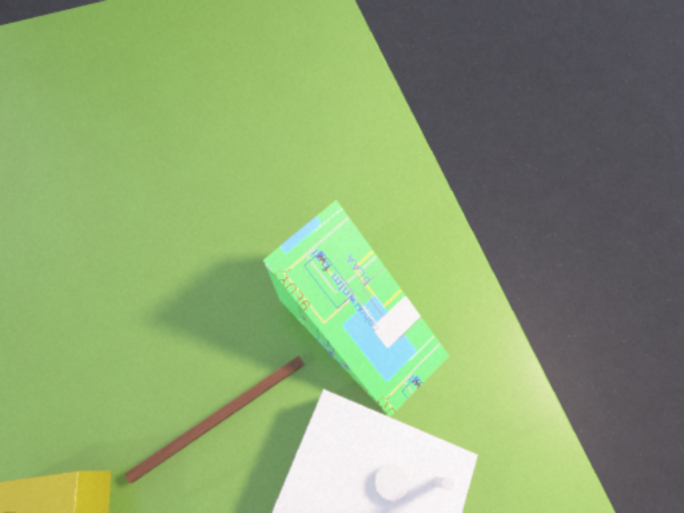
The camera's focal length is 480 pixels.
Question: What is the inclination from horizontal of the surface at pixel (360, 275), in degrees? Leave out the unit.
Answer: 34

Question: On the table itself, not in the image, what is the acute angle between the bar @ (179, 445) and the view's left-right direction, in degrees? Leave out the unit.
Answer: 35

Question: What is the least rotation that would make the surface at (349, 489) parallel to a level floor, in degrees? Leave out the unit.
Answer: 0

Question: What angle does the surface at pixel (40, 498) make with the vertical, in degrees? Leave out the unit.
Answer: 90

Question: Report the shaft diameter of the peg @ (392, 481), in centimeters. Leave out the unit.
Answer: 2.5

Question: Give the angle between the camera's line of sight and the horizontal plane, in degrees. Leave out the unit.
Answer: 66

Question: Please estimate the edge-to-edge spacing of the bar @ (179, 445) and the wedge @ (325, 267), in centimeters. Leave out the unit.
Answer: 2.3

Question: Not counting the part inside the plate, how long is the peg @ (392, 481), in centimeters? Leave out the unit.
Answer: 0.9

